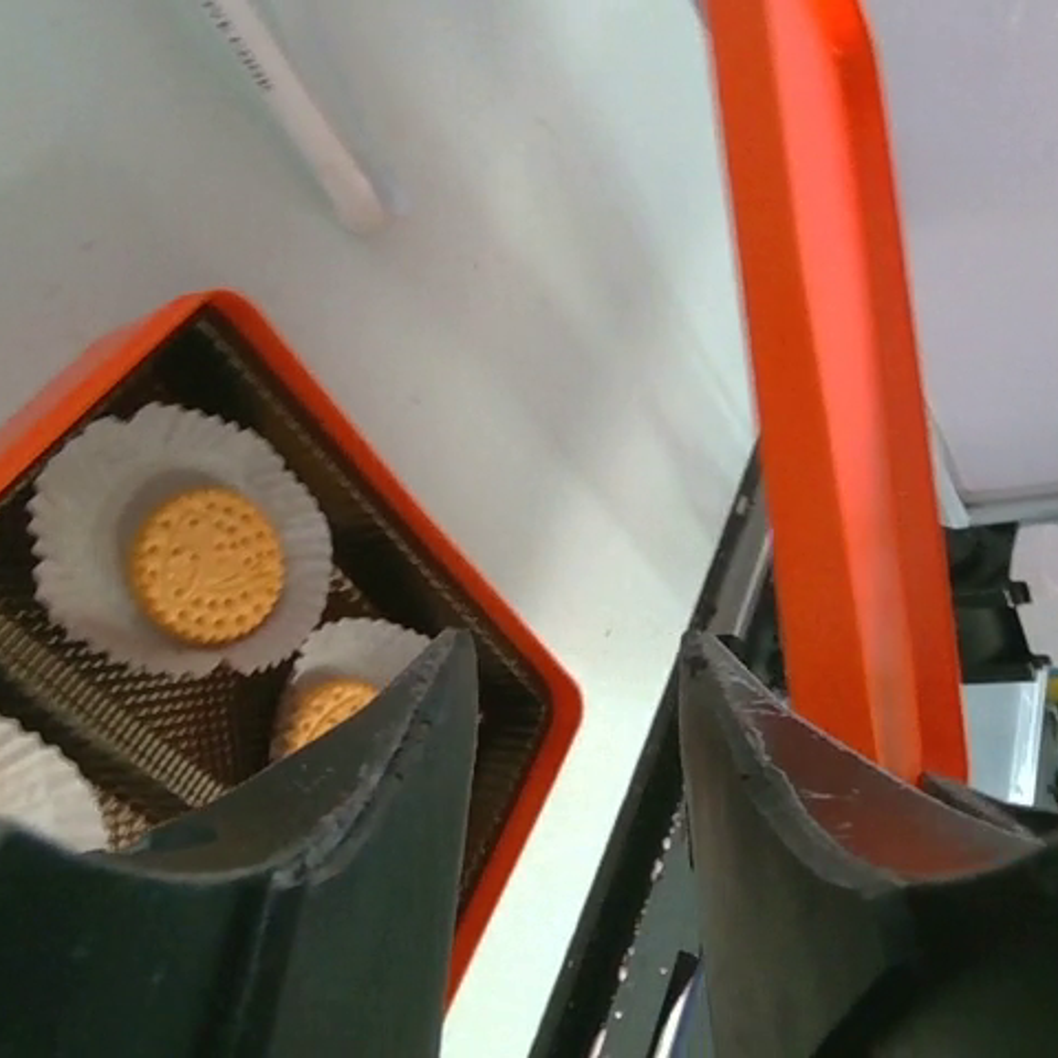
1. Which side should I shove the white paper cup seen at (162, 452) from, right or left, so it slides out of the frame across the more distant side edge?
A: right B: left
B: left
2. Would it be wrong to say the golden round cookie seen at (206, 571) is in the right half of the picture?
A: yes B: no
A: yes
